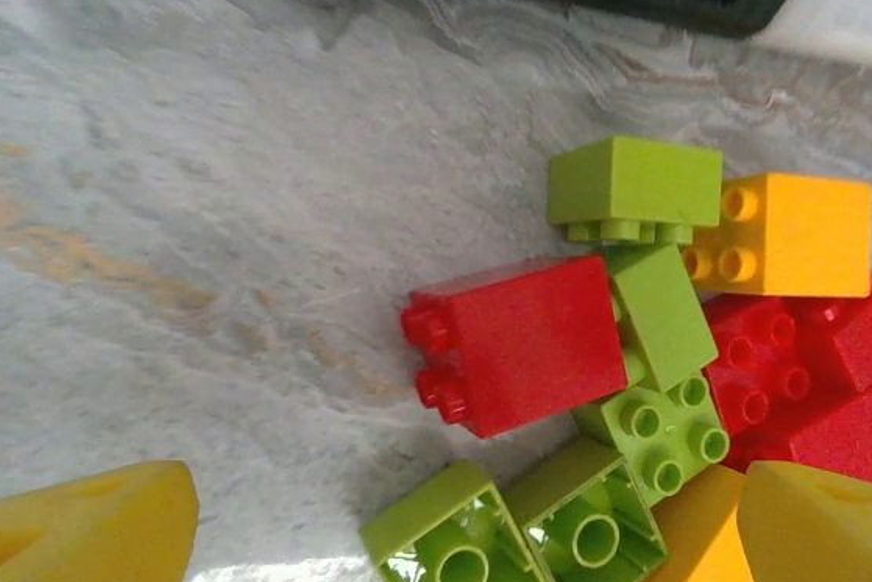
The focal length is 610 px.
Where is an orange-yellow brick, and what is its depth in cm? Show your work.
Position in the image: (785, 233)
Opposite edges: (778, 295), (782, 174)
Size in the image = √((782 - 778)² + (295 - 174)²) = 121 px
Physical size ≈ 3.1 cm
Distance = focal length × physical size / size in the image = 610 × 3.1 / 121 = 15.6 cm
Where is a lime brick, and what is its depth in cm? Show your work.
Position in the image: (662, 312)
Opposite edges: (633, 246), (683, 380)
Size in the image = √((683 - 633)² + (380 - 246)²) = 143 px
Physical size ≈ 3.5 cm
Distance = focal length × physical size / size in the image = 610 × 3.5 / 143 = 14.9 cm
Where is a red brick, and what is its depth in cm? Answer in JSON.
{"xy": [517, 344], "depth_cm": 13.2}
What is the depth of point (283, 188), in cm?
14.6
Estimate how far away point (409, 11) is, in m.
0.16
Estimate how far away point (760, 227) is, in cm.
15.7
